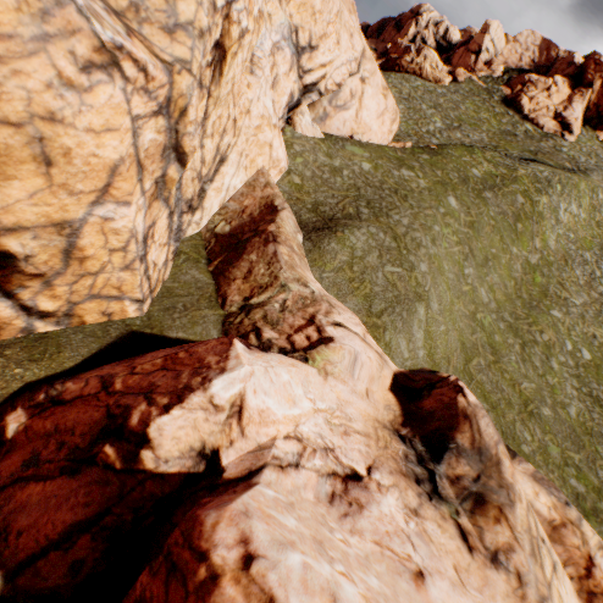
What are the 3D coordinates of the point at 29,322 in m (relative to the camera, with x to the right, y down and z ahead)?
(-8.63, 0.67, 12.71)

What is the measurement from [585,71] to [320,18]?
6221cm

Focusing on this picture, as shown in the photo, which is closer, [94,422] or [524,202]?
[94,422]

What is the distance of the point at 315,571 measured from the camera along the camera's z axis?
6.10 meters

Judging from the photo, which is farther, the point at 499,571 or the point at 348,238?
the point at 348,238

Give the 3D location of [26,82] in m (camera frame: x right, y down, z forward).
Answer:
(-5.81, -4.64, 8.40)

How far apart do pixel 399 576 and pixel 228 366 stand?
6358 mm

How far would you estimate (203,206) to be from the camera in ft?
62.2

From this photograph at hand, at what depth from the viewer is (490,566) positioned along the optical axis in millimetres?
10963

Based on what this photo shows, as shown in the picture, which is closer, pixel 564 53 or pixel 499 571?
pixel 499 571

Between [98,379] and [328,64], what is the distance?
23237 millimetres

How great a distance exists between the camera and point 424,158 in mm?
32285

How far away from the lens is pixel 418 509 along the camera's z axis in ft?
37.8

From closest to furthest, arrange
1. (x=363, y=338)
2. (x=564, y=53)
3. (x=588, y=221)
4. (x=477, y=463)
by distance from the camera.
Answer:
(x=477, y=463)
(x=363, y=338)
(x=588, y=221)
(x=564, y=53)

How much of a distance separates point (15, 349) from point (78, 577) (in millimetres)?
7631

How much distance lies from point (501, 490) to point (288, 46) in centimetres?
2463

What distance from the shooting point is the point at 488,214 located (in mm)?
30620

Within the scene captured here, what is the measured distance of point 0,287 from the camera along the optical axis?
11.3 m

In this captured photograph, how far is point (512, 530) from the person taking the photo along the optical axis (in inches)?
466

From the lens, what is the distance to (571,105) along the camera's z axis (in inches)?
2365

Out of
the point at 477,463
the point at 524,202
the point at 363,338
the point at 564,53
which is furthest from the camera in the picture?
the point at 564,53

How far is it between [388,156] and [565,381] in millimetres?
20006

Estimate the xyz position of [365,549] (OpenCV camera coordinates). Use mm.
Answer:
(1516, 5825, 9173)
